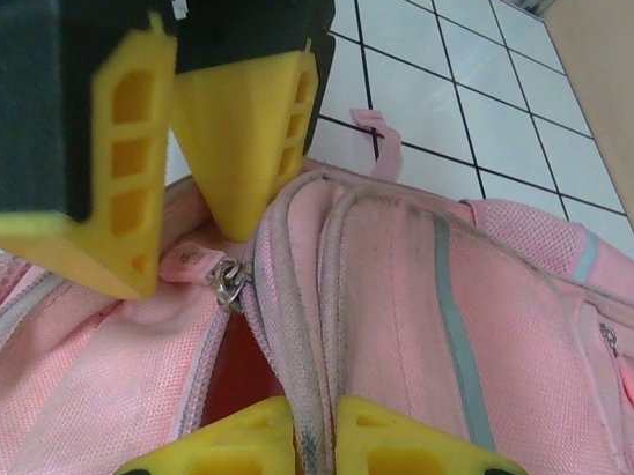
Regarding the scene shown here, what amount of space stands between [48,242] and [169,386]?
0.130 ft

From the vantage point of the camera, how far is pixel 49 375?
0.353 feet

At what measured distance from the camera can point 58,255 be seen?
0.088 metres

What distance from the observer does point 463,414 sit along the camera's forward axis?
0.131 meters

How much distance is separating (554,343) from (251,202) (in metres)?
0.131

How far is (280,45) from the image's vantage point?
130 mm

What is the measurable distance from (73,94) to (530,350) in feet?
0.548

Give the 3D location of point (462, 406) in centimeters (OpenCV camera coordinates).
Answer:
(4.2, 4.9, 13.3)

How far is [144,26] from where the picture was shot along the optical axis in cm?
7.8

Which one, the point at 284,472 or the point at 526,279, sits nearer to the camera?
the point at 284,472

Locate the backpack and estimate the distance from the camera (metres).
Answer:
(419,283), 0.147 metres

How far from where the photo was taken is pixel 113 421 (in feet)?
0.308

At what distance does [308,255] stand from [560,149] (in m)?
0.439

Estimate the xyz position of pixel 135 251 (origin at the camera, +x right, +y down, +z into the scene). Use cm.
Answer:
(-3.9, 0.3, 9.7)

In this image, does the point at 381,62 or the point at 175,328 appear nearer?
the point at 175,328

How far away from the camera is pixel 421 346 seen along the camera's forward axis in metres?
0.133

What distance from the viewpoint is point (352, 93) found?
0.353 metres

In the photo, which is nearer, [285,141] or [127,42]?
[127,42]
